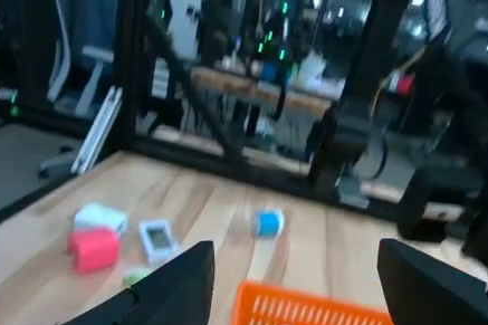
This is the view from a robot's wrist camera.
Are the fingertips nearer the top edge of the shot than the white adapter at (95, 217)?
Nope.

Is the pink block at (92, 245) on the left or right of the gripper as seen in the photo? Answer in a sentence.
Relative to the end effector, the pink block at (92, 245) falls on the left.

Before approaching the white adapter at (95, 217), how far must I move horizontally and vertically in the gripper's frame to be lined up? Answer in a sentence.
It's 20.8 cm left and 10.9 cm down in the gripper's frame.

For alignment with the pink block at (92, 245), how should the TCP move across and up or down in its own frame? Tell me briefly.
Go 18.5 cm left and 11.2 cm down.

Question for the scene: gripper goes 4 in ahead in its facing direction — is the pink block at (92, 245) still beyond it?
Yep.

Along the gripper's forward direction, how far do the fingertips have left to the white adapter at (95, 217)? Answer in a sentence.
The forward distance from the fingertips along the gripper's axis to the white adapter at (95, 217) is 27.8 cm.

